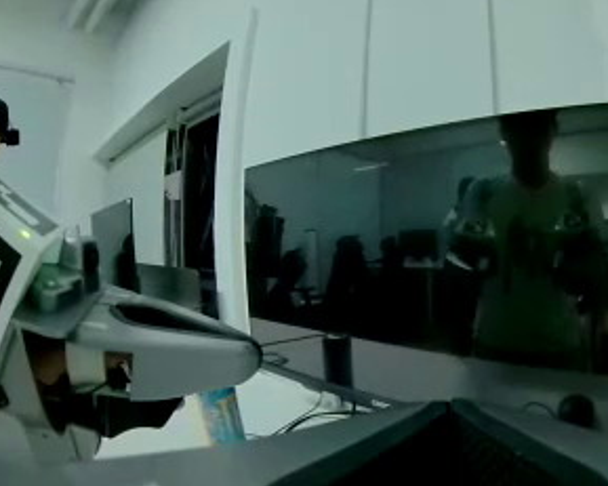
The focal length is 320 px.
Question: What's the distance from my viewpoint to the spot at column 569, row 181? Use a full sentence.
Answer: The distance from the camera to the spot at column 569, row 181 is 21.8 cm.

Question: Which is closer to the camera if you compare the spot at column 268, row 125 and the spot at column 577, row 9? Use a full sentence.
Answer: Of the two, the spot at column 268, row 125 and the spot at column 577, row 9, the one nearest the camera is the spot at column 577, row 9.

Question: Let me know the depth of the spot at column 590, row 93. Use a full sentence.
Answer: The range from the camera to the spot at column 590, row 93 is 34.6 cm.

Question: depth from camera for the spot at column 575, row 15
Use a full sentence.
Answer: The distance between the lens and the spot at column 575, row 15 is 35.1 cm.

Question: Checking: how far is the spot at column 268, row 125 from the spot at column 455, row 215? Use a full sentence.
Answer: The real-world distance between the spot at column 268, row 125 and the spot at column 455, row 215 is approximately 76.4 cm.

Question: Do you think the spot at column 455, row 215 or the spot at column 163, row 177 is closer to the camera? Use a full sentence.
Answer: Of the spot at column 455, row 215 and the spot at column 163, row 177, the one in front from the camera's view is the spot at column 455, row 215.

